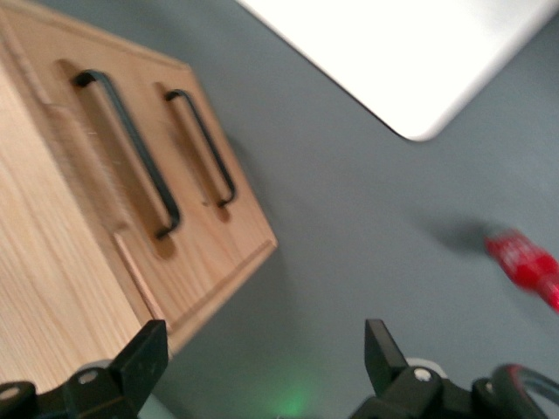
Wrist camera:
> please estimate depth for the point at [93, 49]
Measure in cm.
34.2 cm.
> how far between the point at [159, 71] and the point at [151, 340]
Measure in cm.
42.1 cm.
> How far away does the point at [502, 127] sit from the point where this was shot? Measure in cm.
45.6 cm.
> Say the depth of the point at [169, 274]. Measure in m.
0.314 m.
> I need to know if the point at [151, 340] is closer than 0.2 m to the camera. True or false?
True.
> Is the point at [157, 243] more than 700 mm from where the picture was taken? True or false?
False.
